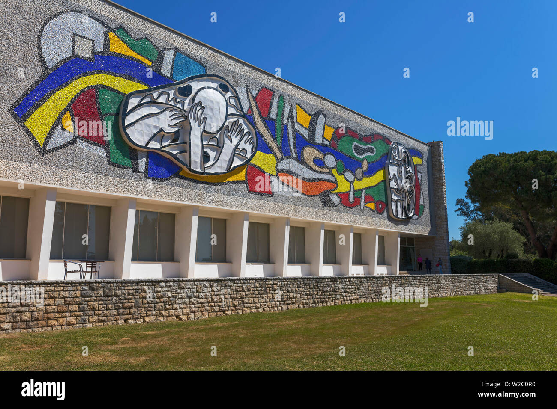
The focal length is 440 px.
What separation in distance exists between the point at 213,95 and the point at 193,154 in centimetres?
306

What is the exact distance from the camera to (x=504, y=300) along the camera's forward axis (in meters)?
23.4

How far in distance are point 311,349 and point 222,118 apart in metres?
13.0

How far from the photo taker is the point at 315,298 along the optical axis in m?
20.1

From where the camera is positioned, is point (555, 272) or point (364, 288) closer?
point (364, 288)

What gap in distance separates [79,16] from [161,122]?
15.0 ft

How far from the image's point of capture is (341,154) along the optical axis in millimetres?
26656

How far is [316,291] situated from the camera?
20141mm

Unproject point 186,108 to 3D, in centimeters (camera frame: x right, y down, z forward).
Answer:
(-384, -402, 1827)

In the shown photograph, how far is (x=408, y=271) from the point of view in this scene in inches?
1414

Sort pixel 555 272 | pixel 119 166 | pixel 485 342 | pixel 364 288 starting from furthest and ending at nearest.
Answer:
pixel 555 272 > pixel 364 288 > pixel 119 166 > pixel 485 342

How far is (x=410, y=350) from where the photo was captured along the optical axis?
874cm

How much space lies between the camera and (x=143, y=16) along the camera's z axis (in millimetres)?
17359

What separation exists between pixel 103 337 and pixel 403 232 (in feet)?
83.4

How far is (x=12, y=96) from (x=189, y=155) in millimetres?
6525

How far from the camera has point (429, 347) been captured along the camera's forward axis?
29.7ft

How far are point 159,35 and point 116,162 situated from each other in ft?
19.1

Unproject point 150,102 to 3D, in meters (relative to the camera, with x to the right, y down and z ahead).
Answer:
(-5.00, -4.00, 17.11)

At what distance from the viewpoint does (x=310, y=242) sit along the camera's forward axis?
82.7 feet

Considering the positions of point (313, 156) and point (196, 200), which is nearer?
point (196, 200)

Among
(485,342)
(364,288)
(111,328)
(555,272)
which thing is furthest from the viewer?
(555,272)

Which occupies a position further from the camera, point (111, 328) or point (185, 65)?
point (185, 65)
